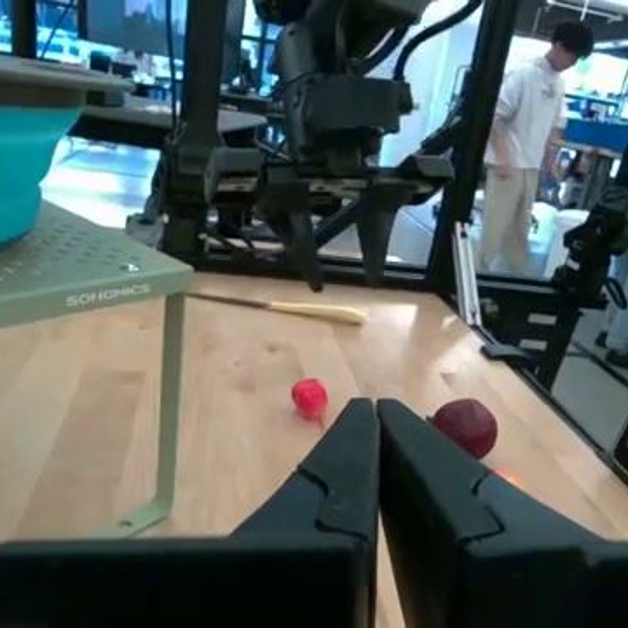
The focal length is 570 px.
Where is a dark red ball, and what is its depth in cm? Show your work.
Location: (463, 419)
Endpoints: (445, 404), (493, 444)
Size in pixels = √((493 - 445)² + (444 - 404)²) = 62 px
Actual size ≈ 4.5 cm
Depth = focal length · actual size / size in pixels = 570 · 4.5 / 62 = 41.4 cm
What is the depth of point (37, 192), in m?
0.25
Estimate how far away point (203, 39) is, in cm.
65.4
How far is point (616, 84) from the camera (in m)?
4.74
